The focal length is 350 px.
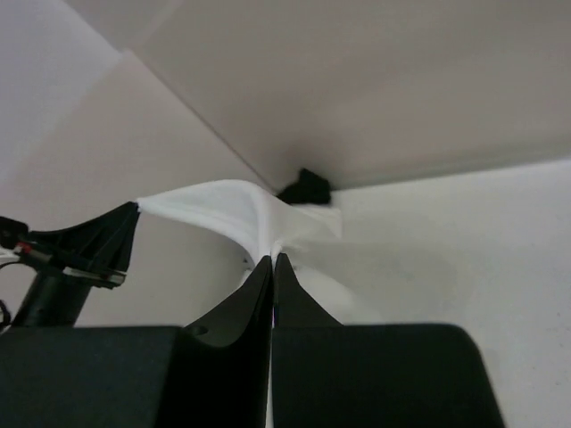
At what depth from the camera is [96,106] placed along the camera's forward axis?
77.0 cm

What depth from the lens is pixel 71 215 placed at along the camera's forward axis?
28.56 inches

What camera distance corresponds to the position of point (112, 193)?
0.78 metres

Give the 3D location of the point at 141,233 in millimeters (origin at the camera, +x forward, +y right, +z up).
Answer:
(826, -344, -38)

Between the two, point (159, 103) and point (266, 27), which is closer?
point (266, 27)

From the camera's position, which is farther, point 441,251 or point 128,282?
point 128,282

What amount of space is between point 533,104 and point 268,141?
561mm

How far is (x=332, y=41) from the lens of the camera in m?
0.58

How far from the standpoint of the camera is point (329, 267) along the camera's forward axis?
0.77 m

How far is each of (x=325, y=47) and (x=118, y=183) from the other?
0.54 metres

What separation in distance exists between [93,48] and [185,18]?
285mm

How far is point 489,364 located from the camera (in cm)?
46.7

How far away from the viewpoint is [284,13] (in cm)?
57.2

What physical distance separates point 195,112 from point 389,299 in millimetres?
665

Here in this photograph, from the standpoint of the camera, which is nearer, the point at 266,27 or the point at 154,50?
the point at 266,27

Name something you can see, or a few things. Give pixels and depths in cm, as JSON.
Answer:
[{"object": "bunched fabric", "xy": [227, 207], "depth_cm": 25.7}]

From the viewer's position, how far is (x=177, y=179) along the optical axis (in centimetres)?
89.7

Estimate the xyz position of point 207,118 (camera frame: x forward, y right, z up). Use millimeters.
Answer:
(921, -209, 261)
